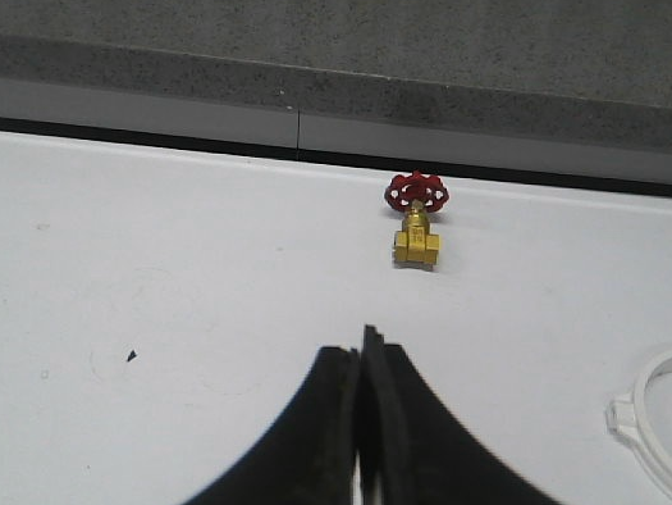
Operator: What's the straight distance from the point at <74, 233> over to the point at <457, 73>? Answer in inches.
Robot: It's about 13.0in.
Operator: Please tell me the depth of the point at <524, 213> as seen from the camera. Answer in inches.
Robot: Looks like 21.4in.
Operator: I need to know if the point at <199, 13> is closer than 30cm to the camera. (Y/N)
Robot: N
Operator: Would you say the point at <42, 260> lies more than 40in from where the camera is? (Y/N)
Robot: N
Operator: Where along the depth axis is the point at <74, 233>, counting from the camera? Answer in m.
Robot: Roughly 0.493m.
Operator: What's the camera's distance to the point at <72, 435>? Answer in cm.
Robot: It's roughly 37.5cm from the lens.
